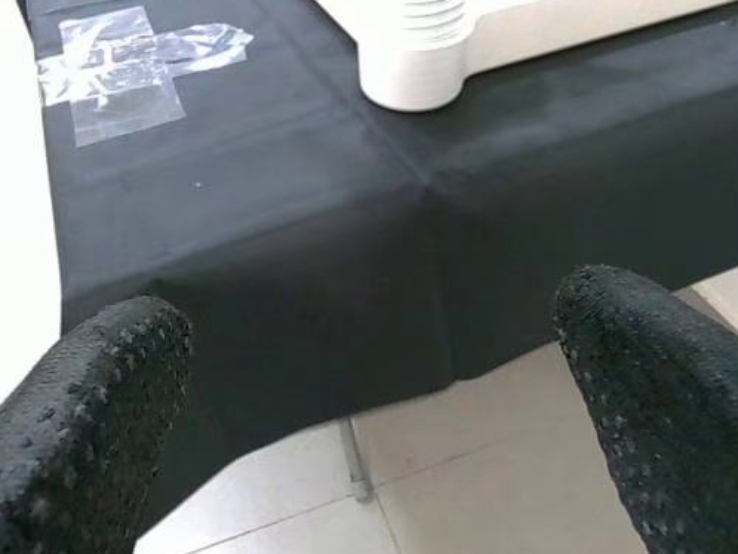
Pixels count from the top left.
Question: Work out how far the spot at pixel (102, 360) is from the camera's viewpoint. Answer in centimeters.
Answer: 7.1 centimeters

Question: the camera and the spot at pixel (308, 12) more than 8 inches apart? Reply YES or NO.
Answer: YES

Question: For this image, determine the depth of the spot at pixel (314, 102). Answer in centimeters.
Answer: 30.5 centimeters

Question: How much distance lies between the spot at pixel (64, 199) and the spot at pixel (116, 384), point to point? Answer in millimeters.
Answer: 222 millimeters

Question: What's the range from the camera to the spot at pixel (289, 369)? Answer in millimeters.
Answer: 268 millimeters

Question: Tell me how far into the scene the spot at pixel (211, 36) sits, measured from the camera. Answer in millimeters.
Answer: 359 millimeters

